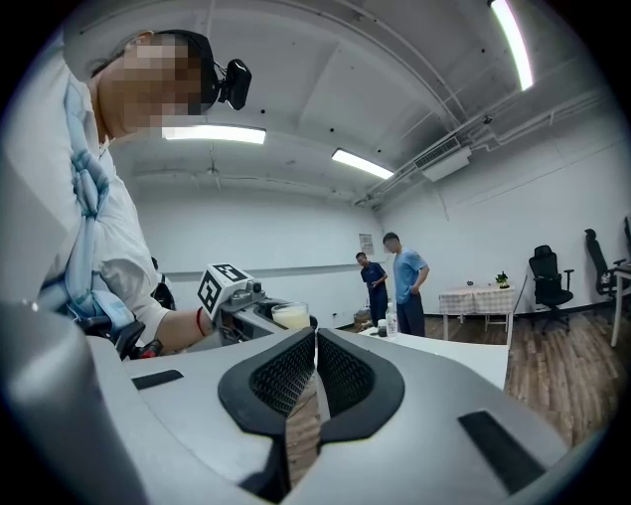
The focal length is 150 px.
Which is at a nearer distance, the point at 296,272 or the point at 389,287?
the point at 296,272

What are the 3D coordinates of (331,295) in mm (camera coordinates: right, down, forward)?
(332, 904, 3059)

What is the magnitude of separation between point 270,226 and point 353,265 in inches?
79.17

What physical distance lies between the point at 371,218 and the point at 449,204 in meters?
1.941

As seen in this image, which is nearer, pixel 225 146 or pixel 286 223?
pixel 225 146

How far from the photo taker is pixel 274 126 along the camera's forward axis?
1714mm

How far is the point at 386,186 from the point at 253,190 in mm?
2845

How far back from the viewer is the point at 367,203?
3723 millimetres

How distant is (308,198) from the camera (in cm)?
318.7

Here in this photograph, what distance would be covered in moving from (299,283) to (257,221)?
4.643ft

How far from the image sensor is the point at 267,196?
2806mm

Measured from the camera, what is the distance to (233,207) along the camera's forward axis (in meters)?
2.495

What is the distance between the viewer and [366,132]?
80.52 inches

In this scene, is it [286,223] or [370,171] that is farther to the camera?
[286,223]

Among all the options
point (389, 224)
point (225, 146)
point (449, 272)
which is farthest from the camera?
point (389, 224)

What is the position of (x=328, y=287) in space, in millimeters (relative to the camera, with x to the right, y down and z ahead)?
(268, 733, 3062)

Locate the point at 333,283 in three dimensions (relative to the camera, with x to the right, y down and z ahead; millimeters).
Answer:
(379, 664, 3127)

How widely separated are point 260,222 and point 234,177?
36.13 inches

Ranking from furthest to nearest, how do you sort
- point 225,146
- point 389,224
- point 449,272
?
point 389,224 > point 449,272 > point 225,146

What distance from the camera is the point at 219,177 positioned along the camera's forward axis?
6.911ft

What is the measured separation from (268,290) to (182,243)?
1726 mm

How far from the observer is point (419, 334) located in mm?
1428

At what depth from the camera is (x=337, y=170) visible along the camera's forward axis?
277.4cm
